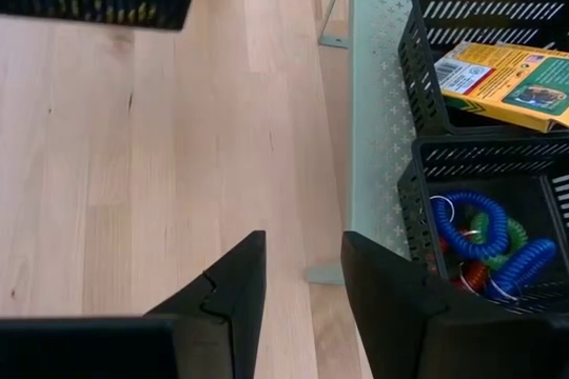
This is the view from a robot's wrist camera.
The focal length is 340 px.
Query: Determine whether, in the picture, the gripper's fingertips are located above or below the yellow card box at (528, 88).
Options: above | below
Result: below
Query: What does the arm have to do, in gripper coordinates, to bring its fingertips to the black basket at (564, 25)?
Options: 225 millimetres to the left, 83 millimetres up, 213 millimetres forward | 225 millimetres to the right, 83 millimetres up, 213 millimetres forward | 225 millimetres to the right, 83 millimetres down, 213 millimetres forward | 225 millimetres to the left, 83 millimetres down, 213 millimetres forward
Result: 225 millimetres to the right, 83 millimetres up, 213 millimetres forward
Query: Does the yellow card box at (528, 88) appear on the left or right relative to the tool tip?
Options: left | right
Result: right
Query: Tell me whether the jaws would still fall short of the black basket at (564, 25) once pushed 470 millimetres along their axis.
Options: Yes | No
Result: No
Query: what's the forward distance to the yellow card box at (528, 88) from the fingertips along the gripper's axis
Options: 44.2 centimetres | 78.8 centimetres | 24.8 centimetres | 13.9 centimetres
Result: 13.9 centimetres
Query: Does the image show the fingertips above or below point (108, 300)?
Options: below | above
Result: above
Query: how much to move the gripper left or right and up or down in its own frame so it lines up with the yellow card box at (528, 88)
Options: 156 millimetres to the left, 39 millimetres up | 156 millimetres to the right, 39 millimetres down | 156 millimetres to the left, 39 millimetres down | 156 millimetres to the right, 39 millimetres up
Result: 156 millimetres to the right, 39 millimetres up
